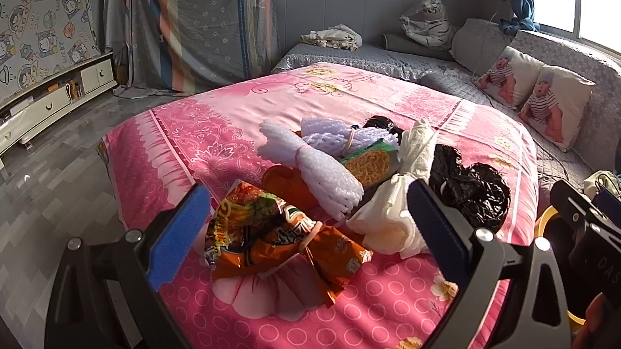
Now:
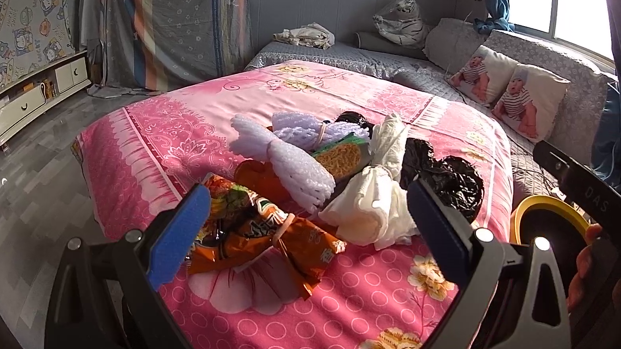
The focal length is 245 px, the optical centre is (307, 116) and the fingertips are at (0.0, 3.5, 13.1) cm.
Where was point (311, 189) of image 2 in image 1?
[339, 197]
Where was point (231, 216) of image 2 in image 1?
[258, 223]
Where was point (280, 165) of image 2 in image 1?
[309, 173]
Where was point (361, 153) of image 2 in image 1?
[390, 160]
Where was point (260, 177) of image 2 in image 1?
[289, 184]
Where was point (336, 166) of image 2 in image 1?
[364, 174]
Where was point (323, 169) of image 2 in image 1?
[352, 177]
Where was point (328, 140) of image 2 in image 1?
[357, 147]
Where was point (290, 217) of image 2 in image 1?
[317, 225]
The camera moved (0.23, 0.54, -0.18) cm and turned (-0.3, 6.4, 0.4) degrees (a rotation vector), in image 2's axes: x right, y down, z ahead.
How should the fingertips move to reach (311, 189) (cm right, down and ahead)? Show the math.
Same point in image 1: (339, 197)
Lens distortion: small
Corrected for the turn = (339, 197) rotated by (0.3, -6.4, -0.4) degrees = (312, 195)
Shift in y = 195 − 189 = 6 px, too small to triangulate
Estimated depth ≈ 21.4 cm
Right of the camera ≈ 0.3 cm
Down from the camera ≈ 6.7 cm
Offset = (right, down, depth) − fingertips = (0.3, 6.7, 21.4) − (0.0, 3.5, 13.1) = (0.3, 3.2, 8.3) cm
Between the fingers? no
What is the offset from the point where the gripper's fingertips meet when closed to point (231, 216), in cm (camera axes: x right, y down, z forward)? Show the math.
Same point in image 1: (258, 223)
Lens distortion: small
Corrected for the turn = (258, 223) rotated by (0.3, -6.4, -0.4) degrees = (230, 225)
Shift in y = 225 − 216 = 9 px, too small to triangulate
Estimated depth ≈ 18.0 cm
Right of the camera ≈ -6.2 cm
Down from the camera ≈ 8.2 cm
Offset = (right, down, depth) − fingertips = (-6.2, 8.2, 18.0) − (0.0, 3.5, 13.1) = (-6.2, 4.7, 4.9) cm
Between the fingers? no
